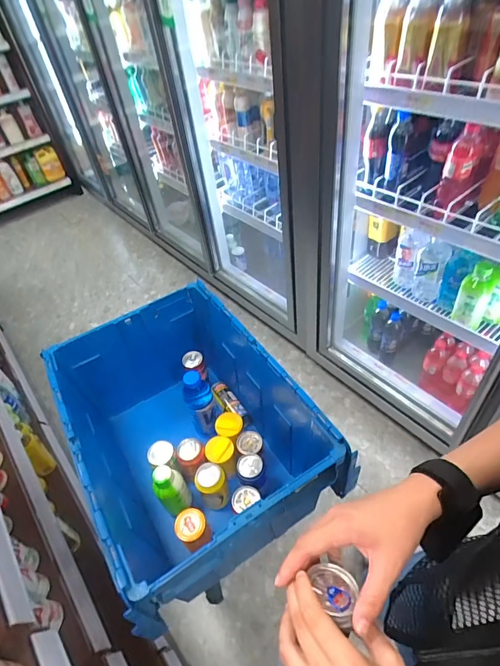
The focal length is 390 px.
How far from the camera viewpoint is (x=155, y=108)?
194.9 centimetres

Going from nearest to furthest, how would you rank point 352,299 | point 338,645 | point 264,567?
1. point 338,645
2. point 264,567
3. point 352,299

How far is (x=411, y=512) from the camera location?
358 millimetres

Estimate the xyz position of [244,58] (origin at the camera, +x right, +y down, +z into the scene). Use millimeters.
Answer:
(-18, -895, 1286)

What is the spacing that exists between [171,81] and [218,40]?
0.281 metres

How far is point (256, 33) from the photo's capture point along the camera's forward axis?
115.8 cm

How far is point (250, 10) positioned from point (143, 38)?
0.704 m

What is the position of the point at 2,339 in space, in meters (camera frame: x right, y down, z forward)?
(-1.173, 0.030, 1.867)

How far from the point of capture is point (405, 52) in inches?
30.13

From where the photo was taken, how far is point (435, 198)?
3.207 ft

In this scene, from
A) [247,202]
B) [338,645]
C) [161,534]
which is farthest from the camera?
[247,202]

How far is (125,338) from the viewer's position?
0.998m

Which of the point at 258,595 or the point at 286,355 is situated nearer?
the point at 258,595

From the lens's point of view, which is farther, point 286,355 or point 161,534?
point 286,355

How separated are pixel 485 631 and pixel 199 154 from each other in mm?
1711

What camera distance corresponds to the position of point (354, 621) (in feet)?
1.068

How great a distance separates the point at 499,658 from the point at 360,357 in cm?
119.8

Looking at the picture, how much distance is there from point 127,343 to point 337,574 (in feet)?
2.566

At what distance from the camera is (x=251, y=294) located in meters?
1.803

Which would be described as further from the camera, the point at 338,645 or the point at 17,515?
the point at 17,515

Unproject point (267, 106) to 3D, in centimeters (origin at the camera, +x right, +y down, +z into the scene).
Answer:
(5.3, -68.7, 119.3)

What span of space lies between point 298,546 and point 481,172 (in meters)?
0.985

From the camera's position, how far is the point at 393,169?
977 mm
